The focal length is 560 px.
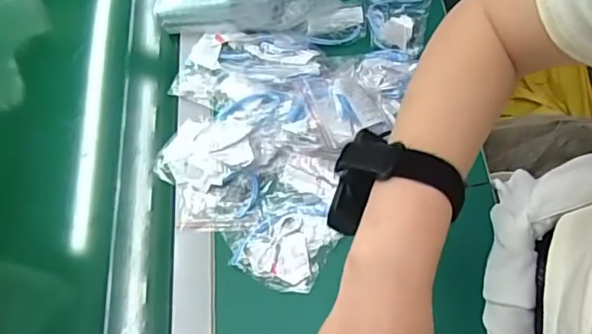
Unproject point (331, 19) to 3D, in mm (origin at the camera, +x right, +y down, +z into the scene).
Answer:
(46, -182, 687)

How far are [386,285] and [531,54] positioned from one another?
0.183 m

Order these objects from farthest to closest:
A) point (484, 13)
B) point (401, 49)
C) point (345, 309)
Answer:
1. point (401, 49)
2. point (484, 13)
3. point (345, 309)

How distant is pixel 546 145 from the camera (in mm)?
1072

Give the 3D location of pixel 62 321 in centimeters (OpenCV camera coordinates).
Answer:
(-35.1, 23.6, 93.5)

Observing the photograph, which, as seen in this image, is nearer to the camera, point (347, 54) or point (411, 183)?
point (411, 183)

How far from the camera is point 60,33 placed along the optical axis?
1.069m

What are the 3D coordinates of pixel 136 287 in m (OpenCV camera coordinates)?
(-0.157, 0.121, 0.601)

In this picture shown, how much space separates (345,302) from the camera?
30.9cm

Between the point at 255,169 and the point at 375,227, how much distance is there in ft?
1.048

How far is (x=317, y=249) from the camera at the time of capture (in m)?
0.574

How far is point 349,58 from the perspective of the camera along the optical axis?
0.666 meters

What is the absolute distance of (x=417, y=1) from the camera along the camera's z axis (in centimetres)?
69.7

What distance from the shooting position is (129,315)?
1.936 feet

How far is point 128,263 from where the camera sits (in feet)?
2.012

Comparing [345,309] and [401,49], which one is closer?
[345,309]

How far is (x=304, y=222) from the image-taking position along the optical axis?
1.933 ft

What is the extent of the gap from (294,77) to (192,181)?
16.0 cm

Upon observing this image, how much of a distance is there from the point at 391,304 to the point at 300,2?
0.461 metres

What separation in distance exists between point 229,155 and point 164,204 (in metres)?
0.097

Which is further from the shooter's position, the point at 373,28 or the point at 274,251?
the point at 373,28

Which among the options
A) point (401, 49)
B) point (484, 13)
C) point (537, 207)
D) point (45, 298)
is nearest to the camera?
point (484, 13)

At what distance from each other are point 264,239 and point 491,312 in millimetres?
242
